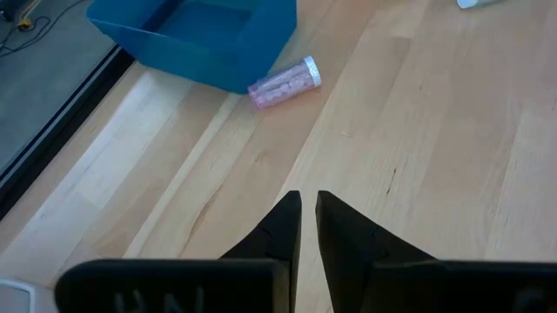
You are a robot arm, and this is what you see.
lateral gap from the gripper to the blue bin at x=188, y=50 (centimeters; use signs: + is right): -8.8
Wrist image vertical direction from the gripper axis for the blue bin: up
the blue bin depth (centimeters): 23.4
